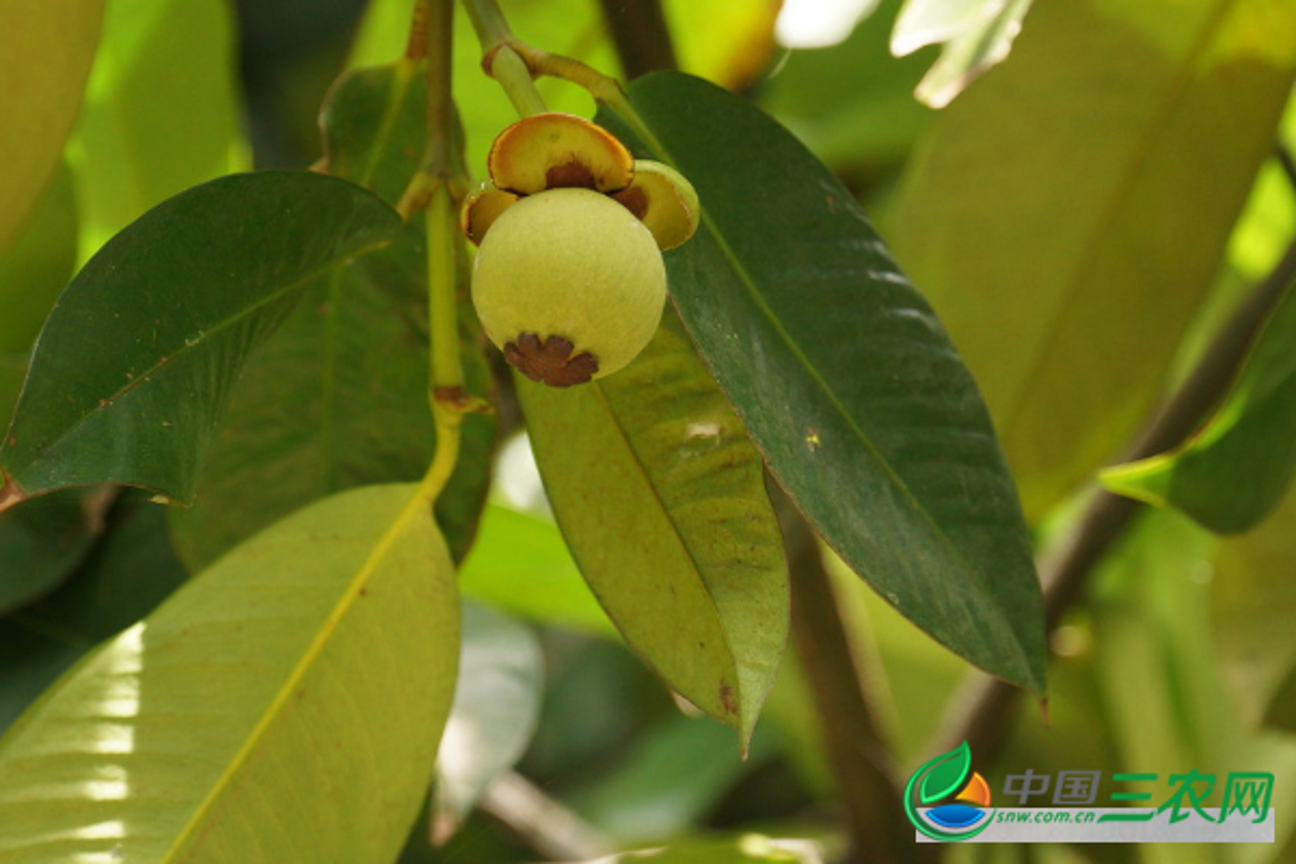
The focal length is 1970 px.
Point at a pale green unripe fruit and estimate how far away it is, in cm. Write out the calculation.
Pixel: (569, 286)
Opposite edges: (536, 195), (601, 376)
Span in the image = √((601 − 536)² + (376 − 195)²) = 192 px
Real span ≈ 4.5 cm
Distance from the camera = focal length × real span / span in the image = 1970 × 4.5 / 192 = 46.2 cm
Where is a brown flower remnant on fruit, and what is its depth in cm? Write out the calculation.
Pixel: (549, 361)
Opposite edges: (504, 348), (597, 372)
Span in the image = √((597 − 504)² + (372 − 348)²) = 96 px
Real span ≈ 2.2 cm
Distance from the camera = focal length × real span / span in the image = 1970 × 2.2 / 96 = 45.1 cm
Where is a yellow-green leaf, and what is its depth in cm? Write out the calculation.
Pixel: (670, 521)
Opposite edges: (610, 379), (748, 737)
Span in the image = √((748 − 610)² + (737 − 379)²) = 384 px
Real span ≈ 10.3 cm
Distance from the camera = focal length × real span / span in the image = 1970 × 10.3 / 384 = 52.8 cm
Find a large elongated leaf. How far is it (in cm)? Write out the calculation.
Pixel: (847, 381)
Opposite edges: (666, 78), (1037, 687)
Span in the image = √((1037 − 666)² + (687 − 78)²) = 713 px
Real span ≈ 19.4 cm
Distance from the camera = focal length × real span / span in the image = 1970 × 19.4 / 713 = 53.6 cm
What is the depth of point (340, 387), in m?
0.643
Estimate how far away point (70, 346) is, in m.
0.464
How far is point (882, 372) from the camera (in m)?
0.542
